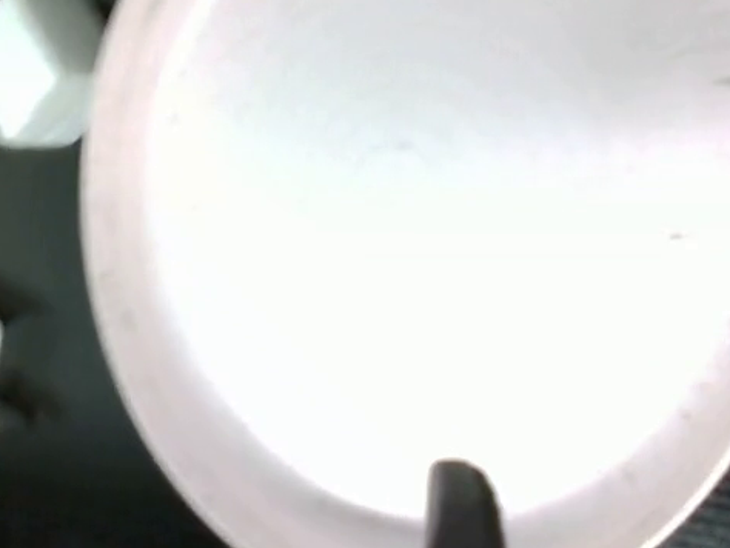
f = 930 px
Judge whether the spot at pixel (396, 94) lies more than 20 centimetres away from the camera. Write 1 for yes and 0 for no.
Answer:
1
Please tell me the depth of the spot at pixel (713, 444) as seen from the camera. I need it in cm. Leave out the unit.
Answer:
20.0
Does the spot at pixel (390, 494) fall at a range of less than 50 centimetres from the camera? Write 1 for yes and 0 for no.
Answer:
1
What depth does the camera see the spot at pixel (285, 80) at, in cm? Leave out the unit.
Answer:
27.3
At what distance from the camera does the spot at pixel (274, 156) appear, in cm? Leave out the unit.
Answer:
27.8
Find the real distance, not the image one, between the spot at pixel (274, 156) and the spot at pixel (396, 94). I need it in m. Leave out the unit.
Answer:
0.044
